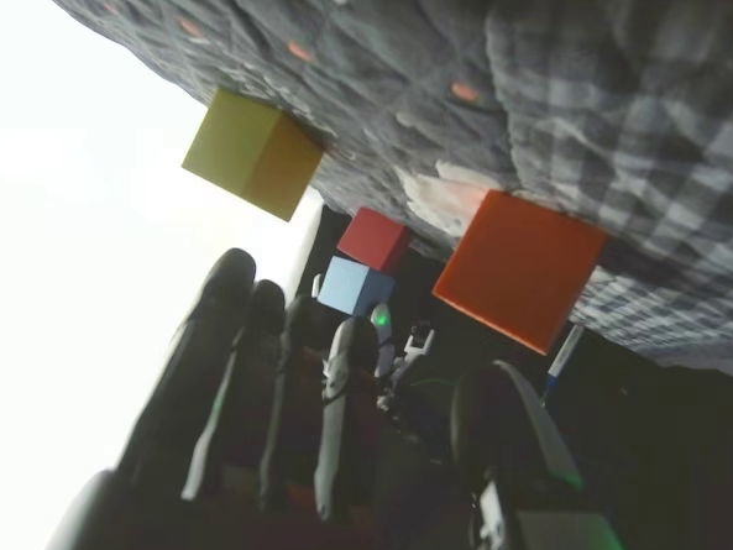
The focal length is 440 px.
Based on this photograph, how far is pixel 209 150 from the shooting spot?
0.214 meters

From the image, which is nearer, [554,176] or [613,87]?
[613,87]

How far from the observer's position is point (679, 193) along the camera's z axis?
0.094 m

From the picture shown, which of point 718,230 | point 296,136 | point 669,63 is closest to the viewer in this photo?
point 669,63

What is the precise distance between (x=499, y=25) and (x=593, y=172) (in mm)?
47

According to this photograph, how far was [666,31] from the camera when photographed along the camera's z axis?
63 millimetres

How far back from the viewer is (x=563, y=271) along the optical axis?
0.150m

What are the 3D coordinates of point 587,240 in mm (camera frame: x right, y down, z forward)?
(76, -12, 147)

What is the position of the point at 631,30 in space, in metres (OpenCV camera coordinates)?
(0.040, -0.037, 0.065)

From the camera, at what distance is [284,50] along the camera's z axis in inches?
4.84

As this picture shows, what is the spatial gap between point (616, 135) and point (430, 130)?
0.184 ft

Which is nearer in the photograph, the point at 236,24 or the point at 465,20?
the point at 465,20

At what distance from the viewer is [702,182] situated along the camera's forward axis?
0.086 m

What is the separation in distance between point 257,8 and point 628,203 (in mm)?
106

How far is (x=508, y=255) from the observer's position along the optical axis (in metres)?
0.156

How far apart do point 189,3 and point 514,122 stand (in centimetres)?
9.7

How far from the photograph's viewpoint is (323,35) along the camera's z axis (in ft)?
0.344

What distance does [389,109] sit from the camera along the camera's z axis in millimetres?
128

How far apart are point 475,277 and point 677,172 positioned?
80mm

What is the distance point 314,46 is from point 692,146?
0.088 m

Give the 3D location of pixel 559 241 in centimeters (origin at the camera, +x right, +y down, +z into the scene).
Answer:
(6.7, -1.2, 15.0)

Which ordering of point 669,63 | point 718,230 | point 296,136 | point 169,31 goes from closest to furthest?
point 669,63
point 718,230
point 169,31
point 296,136

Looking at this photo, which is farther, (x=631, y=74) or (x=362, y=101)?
(x=362, y=101)
